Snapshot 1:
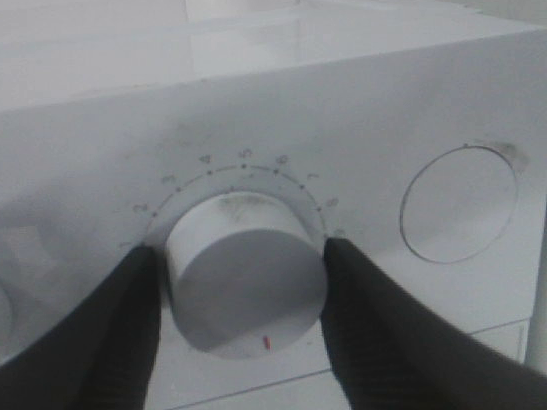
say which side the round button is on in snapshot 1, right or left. right
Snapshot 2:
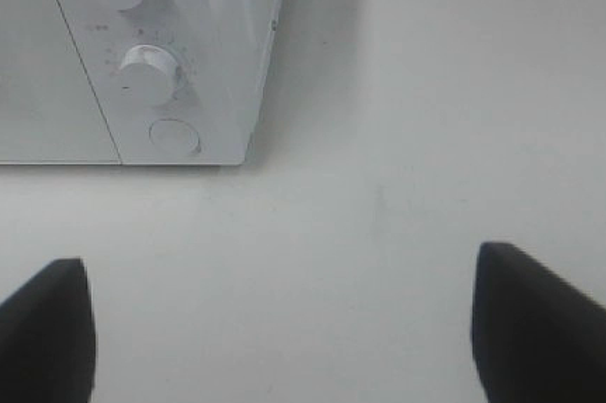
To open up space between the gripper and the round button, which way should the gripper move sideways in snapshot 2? right
